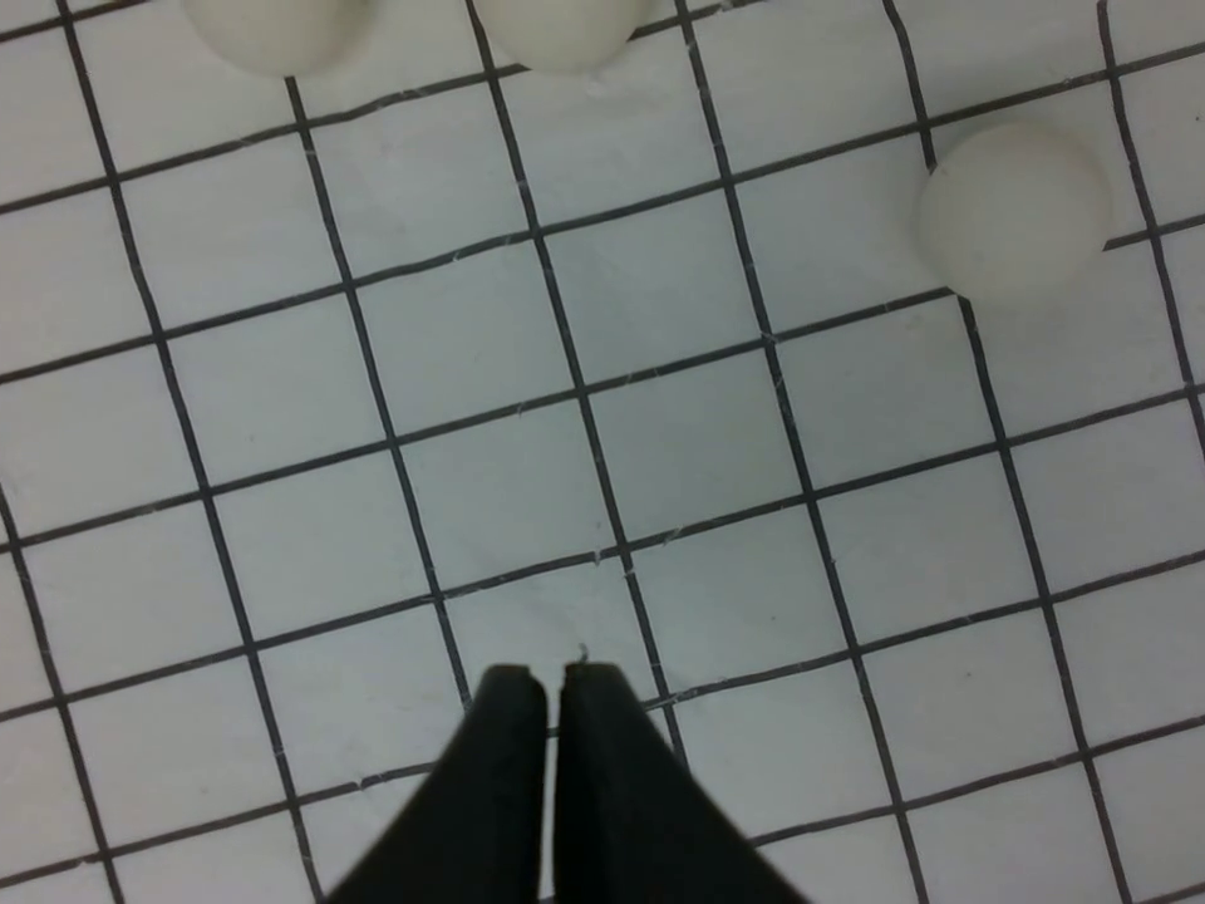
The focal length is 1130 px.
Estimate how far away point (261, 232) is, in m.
0.274
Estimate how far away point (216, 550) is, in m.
0.277
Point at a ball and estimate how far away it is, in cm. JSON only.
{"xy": [1017, 209], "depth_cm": 24.4}
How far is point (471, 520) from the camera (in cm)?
27.7
